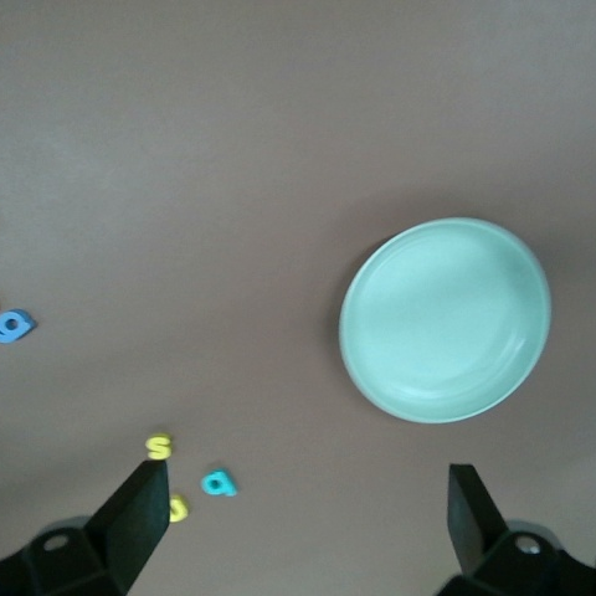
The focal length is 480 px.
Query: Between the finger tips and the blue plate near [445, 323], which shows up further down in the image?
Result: The finger tips
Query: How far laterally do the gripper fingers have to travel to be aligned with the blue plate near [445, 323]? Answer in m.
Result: Right: 0.112 m
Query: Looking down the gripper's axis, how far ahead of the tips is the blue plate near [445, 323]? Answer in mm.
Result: About 306 mm
